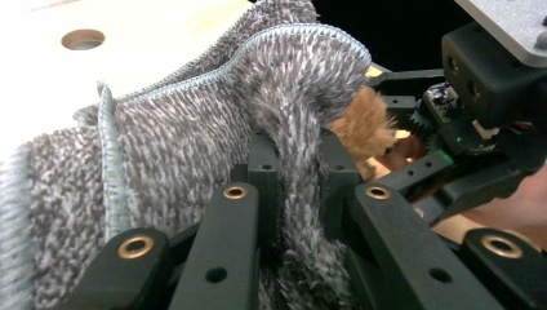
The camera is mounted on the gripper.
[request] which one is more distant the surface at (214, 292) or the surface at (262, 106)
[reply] surface at (262, 106)
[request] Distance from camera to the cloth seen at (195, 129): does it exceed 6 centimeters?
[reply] Yep
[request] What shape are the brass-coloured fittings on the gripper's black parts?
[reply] They are round rings with a hole in the middle.
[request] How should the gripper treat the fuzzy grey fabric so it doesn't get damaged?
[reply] Hold gently, avoid snagging threads
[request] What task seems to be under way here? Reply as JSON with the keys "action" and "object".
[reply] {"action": "gripping or lifting", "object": "grey cloth"}
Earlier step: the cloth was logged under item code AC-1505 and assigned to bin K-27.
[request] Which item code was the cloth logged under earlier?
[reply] The cloth was logged under item code AC-1505.
